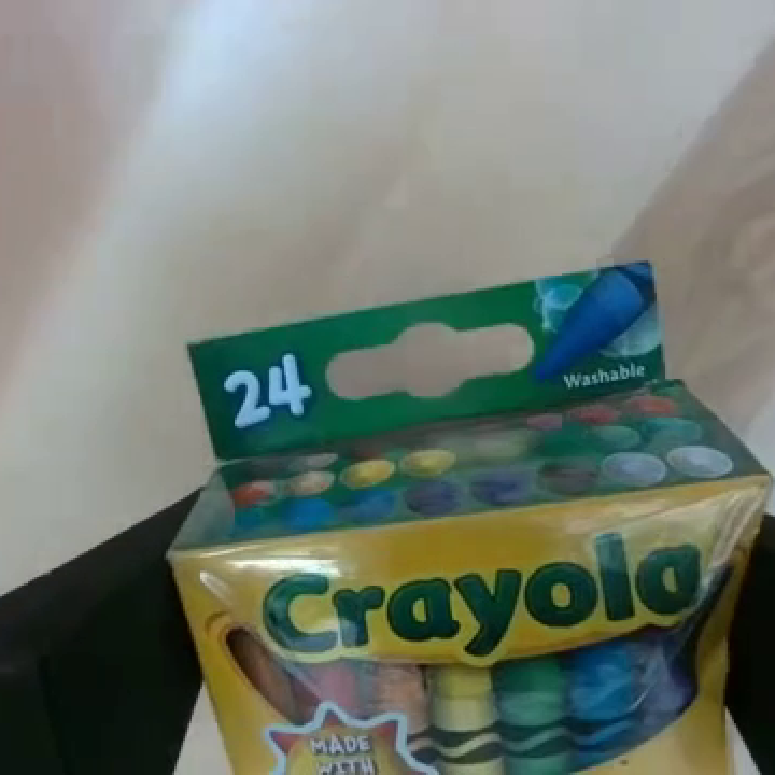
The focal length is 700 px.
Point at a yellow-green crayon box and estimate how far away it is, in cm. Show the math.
Position in the image: (461, 552)
Edge pixels: (188, 519), (758, 519)
Apparent span = 758 - 188 = 570 px
Physical span ≈ 6.8 cm
Depth = focal length · physical span / apparent span = 700 · 6.8 / 570 = 8.4 cm
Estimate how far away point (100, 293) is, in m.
0.136
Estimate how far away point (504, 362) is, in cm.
10.5
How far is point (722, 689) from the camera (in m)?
0.084
